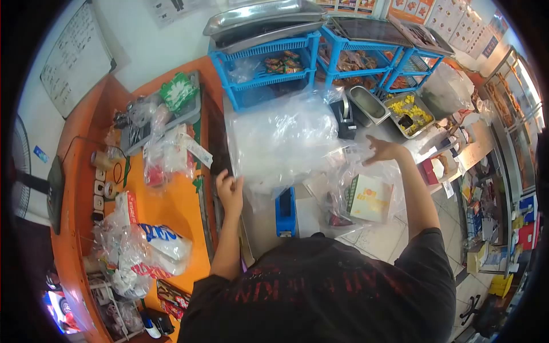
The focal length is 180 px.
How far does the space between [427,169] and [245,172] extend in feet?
2.35

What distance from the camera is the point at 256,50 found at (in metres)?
0.39

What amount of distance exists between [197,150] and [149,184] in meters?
0.25

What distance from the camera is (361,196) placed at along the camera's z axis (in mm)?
401

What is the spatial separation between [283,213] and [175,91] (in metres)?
0.63

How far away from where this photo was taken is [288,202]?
52.0 centimetres

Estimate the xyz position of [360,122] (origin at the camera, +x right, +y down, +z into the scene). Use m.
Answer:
(0.293, -0.184, 0.583)

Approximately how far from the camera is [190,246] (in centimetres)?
50.4

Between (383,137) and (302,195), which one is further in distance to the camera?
(383,137)

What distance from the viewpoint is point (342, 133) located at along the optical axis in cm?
58.1

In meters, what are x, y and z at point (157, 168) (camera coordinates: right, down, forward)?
(-0.451, -0.014, 0.532)

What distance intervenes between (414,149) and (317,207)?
1.611ft

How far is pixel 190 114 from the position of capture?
0.57 metres

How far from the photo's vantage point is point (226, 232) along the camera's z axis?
42.9 cm

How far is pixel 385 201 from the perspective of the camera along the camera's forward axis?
0.39 metres

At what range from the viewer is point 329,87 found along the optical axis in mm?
532

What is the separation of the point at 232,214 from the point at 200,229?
0.671ft

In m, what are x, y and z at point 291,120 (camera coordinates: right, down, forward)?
(0.033, -0.164, 0.540)

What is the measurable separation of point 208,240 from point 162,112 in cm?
53.4
